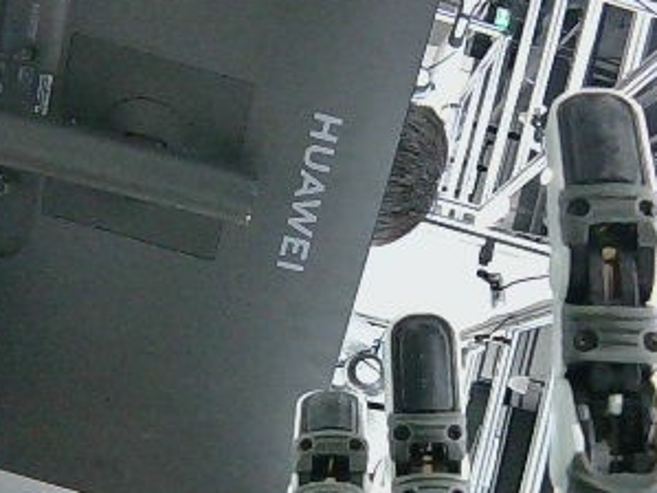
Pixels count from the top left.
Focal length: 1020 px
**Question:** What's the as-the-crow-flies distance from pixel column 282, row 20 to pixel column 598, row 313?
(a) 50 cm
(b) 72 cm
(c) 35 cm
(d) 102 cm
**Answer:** (a)

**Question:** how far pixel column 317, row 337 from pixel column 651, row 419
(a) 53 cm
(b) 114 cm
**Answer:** (a)

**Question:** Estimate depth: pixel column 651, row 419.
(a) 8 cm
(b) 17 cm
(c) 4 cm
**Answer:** (b)

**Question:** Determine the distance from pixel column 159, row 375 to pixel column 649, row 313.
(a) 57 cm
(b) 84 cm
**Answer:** (a)

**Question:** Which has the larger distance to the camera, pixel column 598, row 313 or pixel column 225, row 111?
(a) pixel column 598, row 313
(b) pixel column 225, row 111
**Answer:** (b)

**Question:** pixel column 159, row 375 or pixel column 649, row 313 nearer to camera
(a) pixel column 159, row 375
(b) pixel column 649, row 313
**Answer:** (b)

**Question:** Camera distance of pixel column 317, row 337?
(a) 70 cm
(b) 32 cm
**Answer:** (a)

